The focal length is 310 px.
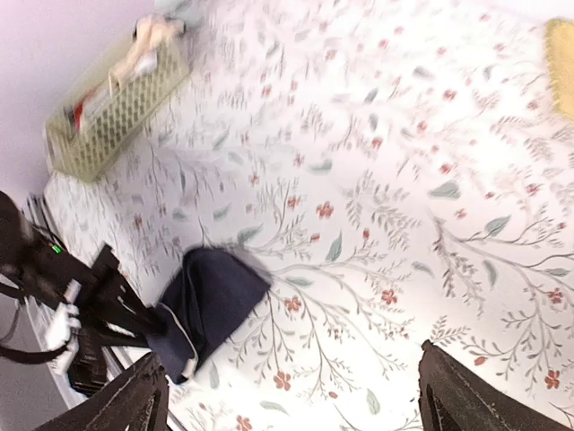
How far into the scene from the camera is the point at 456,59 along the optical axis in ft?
1.037

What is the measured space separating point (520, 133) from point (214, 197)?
0.358 m

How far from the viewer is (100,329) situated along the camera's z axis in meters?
0.223

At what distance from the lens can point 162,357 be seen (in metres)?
0.259

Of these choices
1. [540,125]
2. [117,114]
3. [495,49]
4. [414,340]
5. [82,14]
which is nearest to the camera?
[414,340]

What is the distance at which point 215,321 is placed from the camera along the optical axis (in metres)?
0.286

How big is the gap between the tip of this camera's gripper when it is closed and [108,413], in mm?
60

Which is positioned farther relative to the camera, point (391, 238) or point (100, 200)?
point (100, 200)

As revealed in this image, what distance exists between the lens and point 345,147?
320mm

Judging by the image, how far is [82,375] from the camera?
0.509ft

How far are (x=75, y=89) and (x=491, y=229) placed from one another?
0.714m

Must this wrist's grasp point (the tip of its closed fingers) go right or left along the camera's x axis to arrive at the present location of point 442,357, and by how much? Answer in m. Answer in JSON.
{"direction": "right", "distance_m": 0.048}

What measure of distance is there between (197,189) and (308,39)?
277 millimetres

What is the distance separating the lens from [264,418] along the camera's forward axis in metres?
0.242

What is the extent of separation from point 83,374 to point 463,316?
0.975 ft

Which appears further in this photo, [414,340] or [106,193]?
[106,193]

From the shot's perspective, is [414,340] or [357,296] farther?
[357,296]

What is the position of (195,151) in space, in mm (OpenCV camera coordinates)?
(-125, -83, 395)

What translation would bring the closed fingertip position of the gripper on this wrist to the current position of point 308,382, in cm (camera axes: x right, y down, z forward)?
(1.7, 9.8, 15.1)

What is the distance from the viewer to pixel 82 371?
0.156 meters

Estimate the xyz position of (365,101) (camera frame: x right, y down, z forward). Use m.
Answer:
(0.090, -0.132, 0.335)

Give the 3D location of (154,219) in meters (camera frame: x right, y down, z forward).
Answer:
(-0.175, 0.008, 0.375)

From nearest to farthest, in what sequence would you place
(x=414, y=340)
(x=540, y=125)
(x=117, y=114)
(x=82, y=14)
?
(x=414, y=340) < (x=540, y=125) < (x=117, y=114) < (x=82, y=14)

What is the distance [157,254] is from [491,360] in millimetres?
374

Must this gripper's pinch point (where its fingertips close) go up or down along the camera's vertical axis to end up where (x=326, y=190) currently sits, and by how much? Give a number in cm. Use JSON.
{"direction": "up", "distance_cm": 7.5}

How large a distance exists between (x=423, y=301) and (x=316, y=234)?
4.70 inches

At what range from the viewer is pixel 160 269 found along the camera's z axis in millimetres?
342
